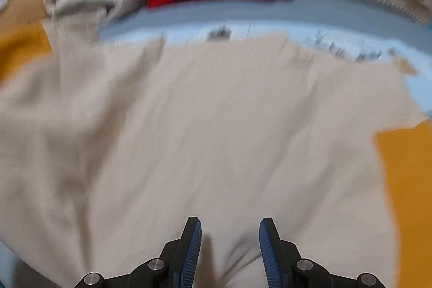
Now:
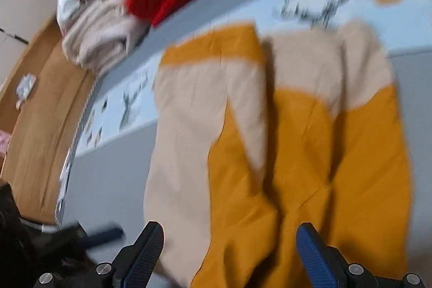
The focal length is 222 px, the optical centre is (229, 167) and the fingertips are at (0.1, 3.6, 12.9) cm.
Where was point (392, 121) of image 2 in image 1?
out of view
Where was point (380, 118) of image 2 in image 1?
[424, 144]
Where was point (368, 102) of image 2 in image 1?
[414, 128]
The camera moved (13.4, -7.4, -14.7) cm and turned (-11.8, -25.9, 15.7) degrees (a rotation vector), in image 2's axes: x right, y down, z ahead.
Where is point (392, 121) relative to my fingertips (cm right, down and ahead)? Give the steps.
In image 1: out of view, so can't triangulate
Depth ≈ 20.7 cm
Right of the camera ≈ 19.3 cm
Down from the camera ≈ -5.4 cm
Offset = (right, down, depth) - fingertips = (19.3, -5.4, 20.7) - (0.1, 3.6, 12.9) = (19.2, -9.0, 7.8) cm
Between the fingers? no
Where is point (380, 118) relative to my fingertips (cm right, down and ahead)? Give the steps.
In image 1: (424, 144)
Lens distortion: too large to triangulate
Depth ≈ 21.6 cm
Right of the camera ≈ 18.0 cm
Down from the camera ≈ -5.8 cm
Offset = (right, down, depth) - fingertips = (18.0, -5.8, 21.6) - (0.1, 3.6, 12.9) = (17.9, -9.4, 8.7) cm
Between the fingers? no
